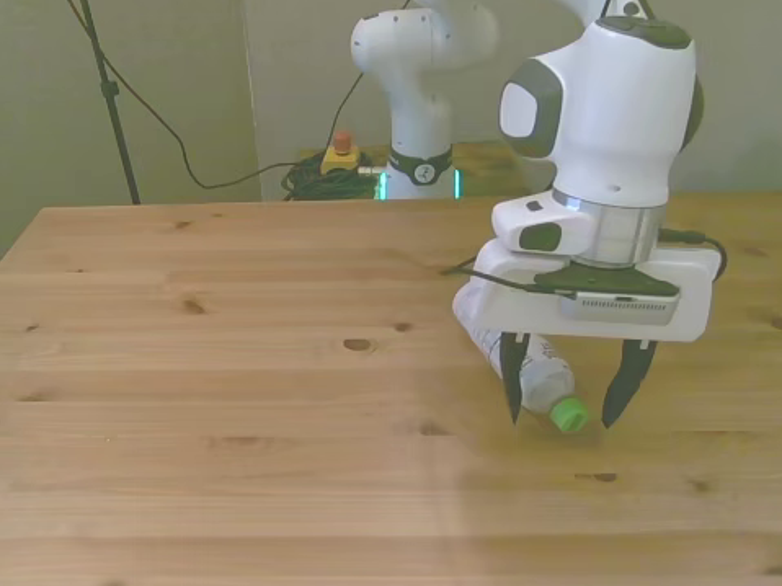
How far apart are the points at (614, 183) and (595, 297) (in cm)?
10.5
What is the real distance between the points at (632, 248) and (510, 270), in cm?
9.2
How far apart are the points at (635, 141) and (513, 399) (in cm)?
24.9
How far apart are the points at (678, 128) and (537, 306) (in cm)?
17.2
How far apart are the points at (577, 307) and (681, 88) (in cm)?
18.7
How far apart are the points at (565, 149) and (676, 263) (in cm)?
13.1
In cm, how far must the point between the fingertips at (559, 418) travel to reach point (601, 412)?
4.1
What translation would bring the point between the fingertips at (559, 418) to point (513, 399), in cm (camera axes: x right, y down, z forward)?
-4.7, -2.2, -1.7
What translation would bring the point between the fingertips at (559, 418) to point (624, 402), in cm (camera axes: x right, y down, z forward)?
5.0, -2.1, -2.3
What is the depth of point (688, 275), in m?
0.516
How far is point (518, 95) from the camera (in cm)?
54.1
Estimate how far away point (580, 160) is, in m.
0.486
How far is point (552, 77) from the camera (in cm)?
51.3
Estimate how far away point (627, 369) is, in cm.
55.8
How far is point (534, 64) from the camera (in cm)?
54.2
